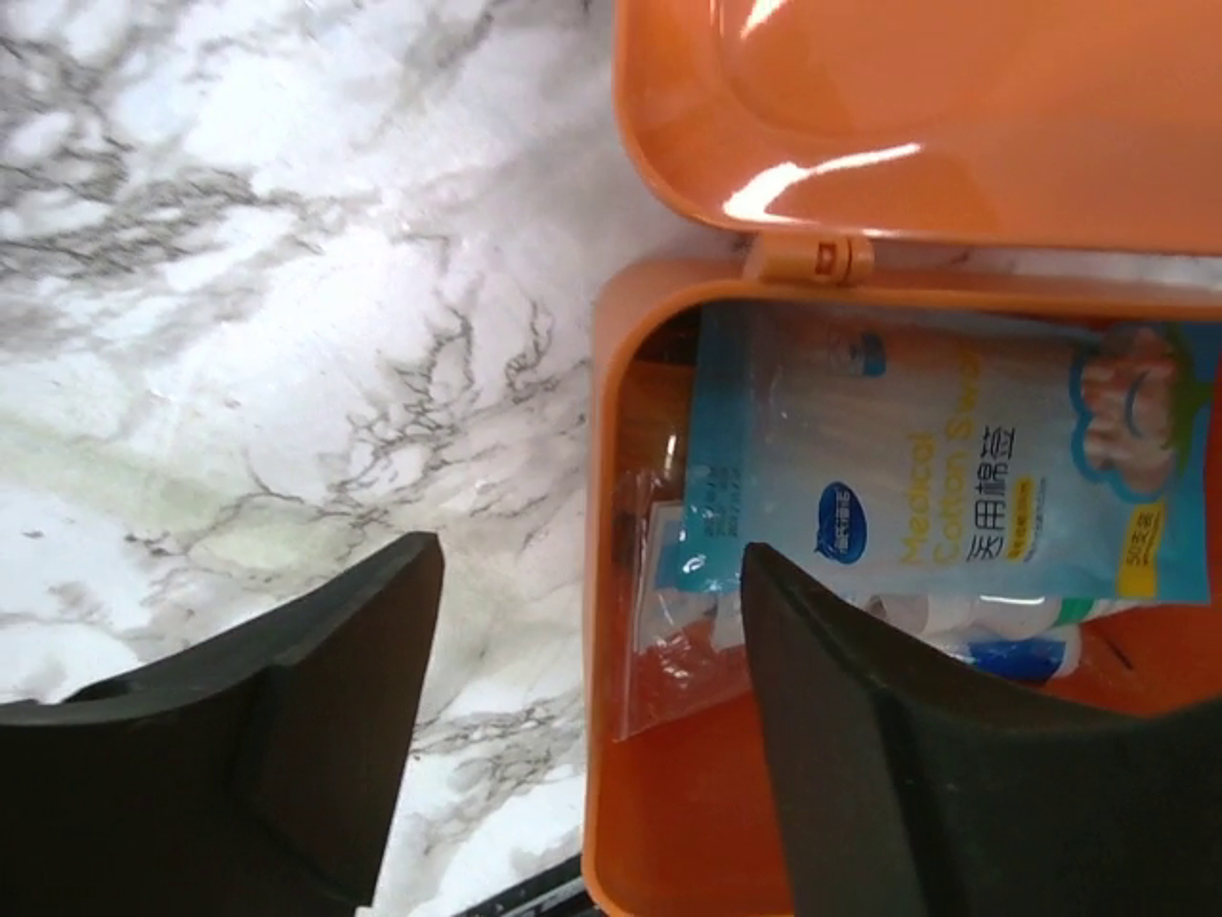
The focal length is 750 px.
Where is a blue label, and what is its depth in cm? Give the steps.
Position in the image: (842, 516)
Endpoints: (839, 561), (846, 485)
Size in the image = √((846 − 839)² + (561 − 485)²) = 76 px
Physical size ≈ 2.3 cm
Depth = focal length × physical size / size in the image = 750 × 2.3 / 76 = 22.7 cm
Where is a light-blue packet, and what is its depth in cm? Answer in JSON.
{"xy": [919, 453], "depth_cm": 22.1}
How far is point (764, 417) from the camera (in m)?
0.217
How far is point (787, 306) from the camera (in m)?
0.215
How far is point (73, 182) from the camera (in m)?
0.229
